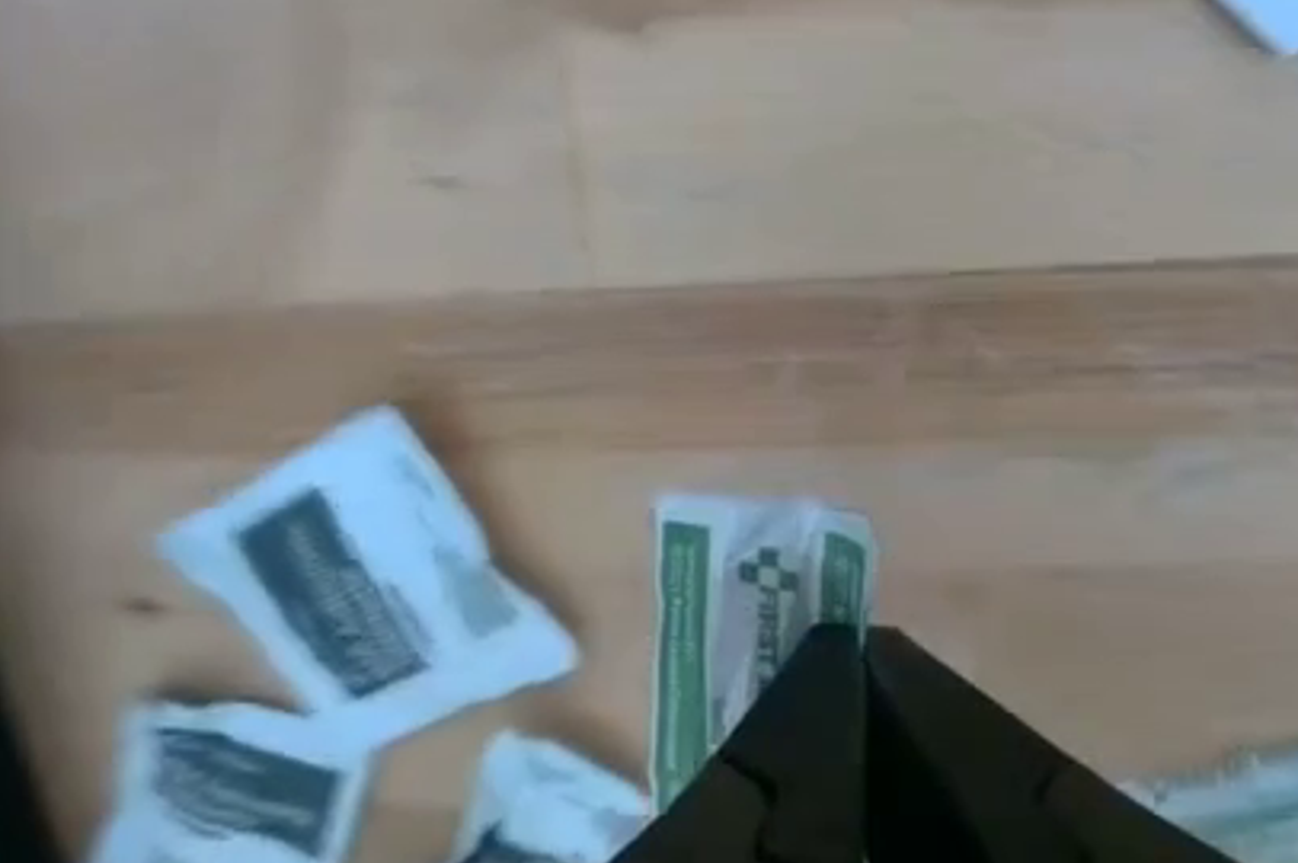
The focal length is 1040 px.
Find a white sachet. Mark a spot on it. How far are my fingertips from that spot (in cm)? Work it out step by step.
Where the fingertips would meet: pixel (849, 662), depth ≈ 11.0 cm
White sachet: pixel (337, 551), depth ≈ 17.0 cm
Ahead = object depth − fingertip depth = 17.0 − 11.0 = 6.0 cm
Right of the fingertips ≈ -7.9 cm
Down from the fingertips ≈ -0.8 cm
Distance = √(ahead² + right² + down²) = √(6.0² + (-7.9)² + (-0.8)²) = 10.0 cm
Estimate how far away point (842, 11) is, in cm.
13.7
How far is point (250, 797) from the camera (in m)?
0.19
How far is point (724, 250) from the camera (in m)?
0.15
